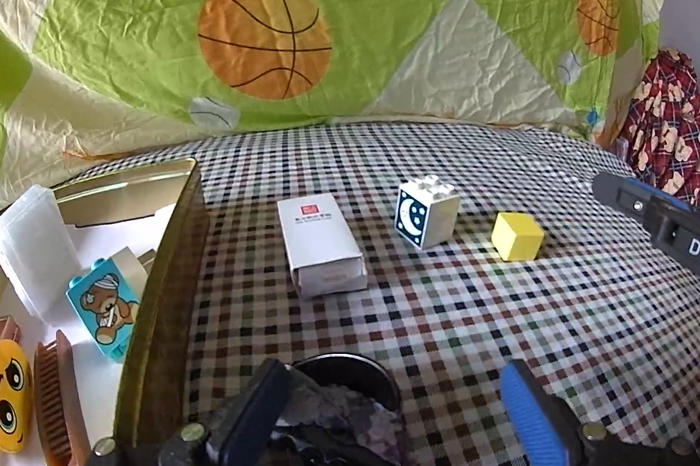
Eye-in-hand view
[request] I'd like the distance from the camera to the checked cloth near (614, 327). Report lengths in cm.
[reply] 20
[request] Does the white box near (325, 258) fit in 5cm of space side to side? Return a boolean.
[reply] true
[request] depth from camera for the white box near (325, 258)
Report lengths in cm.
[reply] 18
